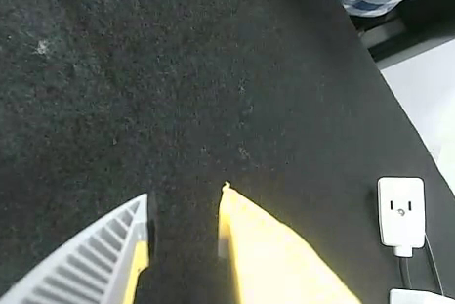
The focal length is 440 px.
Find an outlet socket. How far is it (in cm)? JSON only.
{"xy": [401, 209], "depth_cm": 31.2}
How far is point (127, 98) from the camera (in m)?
0.208
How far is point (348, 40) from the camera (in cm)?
38.1
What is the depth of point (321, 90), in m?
0.327
